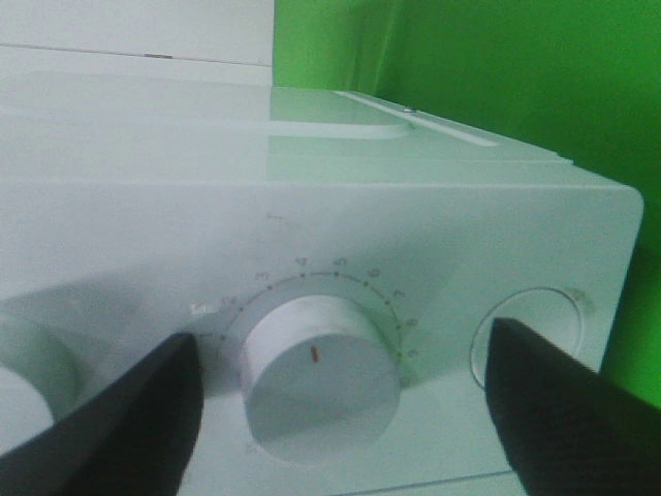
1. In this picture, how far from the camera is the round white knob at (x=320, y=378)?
roughly 0.117 metres
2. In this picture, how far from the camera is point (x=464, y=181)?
roughly 0.132 metres
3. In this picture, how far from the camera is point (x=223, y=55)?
roughly 0.846 metres
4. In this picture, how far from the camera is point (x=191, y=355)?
roughly 0.114 metres
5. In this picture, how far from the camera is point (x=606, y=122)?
roughly 0.177 metres
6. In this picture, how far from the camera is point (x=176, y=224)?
roughly 0.115 metres
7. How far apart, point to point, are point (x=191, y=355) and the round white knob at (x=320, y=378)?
roughly 0.029 metres
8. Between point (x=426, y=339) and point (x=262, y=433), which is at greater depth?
point (x=426, y=339)
